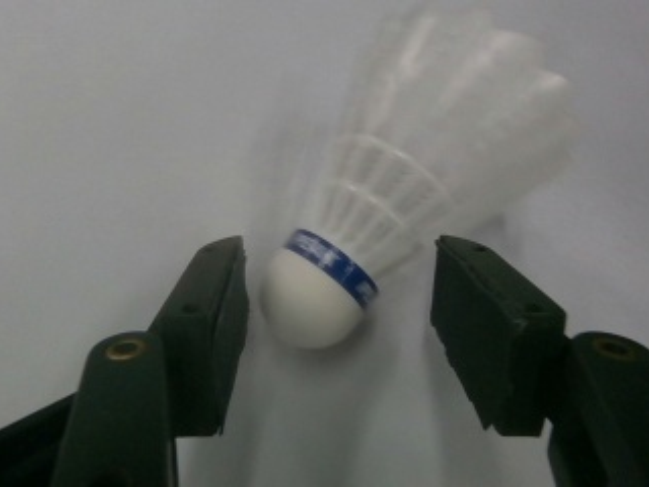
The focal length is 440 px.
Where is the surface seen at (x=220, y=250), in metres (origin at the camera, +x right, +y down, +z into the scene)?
(-0.022, 0.002, 0.091)

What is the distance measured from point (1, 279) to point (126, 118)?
0.063 metres

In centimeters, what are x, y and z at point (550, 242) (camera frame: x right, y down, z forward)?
(7.0, 0.0, 14.2)

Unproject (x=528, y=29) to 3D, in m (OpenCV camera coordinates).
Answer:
(0.090, -0.095, 0.200)

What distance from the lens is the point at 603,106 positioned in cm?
18.0

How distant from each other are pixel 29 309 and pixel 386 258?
89mm

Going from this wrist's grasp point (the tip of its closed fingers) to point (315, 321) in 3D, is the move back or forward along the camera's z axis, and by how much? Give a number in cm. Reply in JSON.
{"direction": "back", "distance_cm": 2.8}

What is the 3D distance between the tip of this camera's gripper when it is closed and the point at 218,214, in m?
0.040

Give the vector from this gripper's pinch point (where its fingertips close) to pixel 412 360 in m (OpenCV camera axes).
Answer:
(0.020, 0.023, 0.002)

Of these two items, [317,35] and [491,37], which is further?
[317,35]

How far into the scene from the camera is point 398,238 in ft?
0.312

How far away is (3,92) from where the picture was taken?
0.138m

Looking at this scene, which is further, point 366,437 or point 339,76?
point 339,76

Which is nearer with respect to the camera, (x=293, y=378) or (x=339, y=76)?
(x=293, y=378)

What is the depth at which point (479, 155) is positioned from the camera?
0.099 m

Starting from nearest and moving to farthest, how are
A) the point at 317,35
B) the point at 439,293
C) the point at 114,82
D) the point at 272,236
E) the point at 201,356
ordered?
the point at 201,356 < the point at 439,293 < the point at 272,236 < the point at 114,82 < the point at 317,35

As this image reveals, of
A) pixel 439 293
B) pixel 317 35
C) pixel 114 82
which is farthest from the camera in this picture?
pixel 317 35

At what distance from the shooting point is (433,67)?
0.330 feet

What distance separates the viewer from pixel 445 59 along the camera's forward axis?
0.101 metres

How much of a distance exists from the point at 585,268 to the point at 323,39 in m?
0.126

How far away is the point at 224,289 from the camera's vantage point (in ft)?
0.256

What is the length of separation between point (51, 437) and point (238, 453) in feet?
0.155

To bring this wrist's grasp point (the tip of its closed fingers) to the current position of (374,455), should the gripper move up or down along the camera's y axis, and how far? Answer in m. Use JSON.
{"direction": "down", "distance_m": 0.042}

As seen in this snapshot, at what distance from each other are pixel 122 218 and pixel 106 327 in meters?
0.033

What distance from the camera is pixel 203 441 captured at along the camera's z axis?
0.318 feet

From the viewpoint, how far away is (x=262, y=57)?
0.545 feet

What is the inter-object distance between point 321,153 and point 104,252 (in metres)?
0.073
